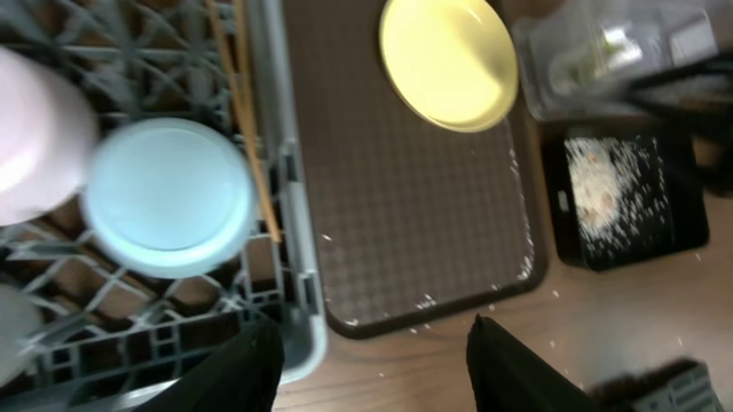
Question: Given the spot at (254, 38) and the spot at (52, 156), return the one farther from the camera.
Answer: the spot at (254, 38)

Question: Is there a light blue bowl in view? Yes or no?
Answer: yes

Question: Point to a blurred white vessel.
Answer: (29, 142)

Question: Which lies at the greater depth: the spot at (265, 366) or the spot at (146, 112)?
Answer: the spot at (146, 112)

